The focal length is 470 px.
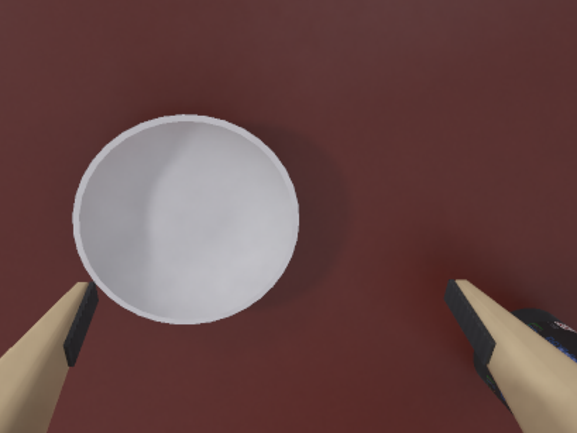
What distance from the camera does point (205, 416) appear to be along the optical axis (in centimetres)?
30.8

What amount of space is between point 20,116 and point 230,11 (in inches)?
4.65

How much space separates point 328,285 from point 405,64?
134 millimetres

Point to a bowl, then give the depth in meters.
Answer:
[185,219], 0.253 meters

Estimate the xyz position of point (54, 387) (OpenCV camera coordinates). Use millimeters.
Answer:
(-50, 36, 95)

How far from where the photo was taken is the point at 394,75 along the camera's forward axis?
0.252m

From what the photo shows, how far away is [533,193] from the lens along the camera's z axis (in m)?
0.296

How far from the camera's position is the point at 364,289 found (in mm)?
297

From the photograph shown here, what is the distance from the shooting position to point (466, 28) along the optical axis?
0.825ft

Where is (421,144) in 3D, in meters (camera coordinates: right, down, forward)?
(0.073, -0.041, 0.270)

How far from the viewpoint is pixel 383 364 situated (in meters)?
0.320

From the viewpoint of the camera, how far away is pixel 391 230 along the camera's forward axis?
286 millimetres

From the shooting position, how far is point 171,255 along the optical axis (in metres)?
0.258
